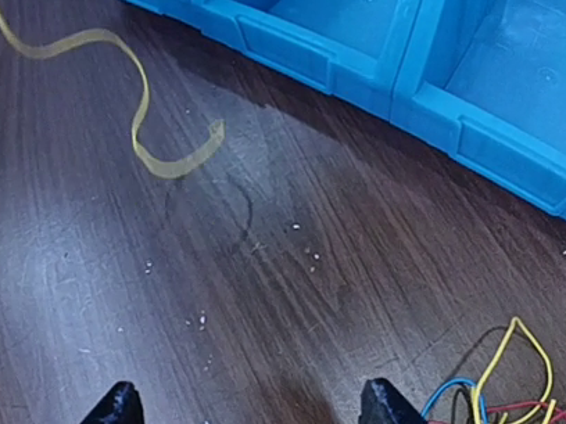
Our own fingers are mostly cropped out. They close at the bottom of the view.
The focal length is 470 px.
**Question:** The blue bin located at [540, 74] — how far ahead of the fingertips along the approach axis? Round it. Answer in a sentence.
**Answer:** The blue bin located at [540, 74] is 22 cm ahead.

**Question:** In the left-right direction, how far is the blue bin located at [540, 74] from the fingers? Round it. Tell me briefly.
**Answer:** About 21 cm to the right, I think.

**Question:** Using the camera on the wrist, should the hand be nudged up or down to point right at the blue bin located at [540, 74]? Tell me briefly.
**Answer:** Up, in the camera frame.

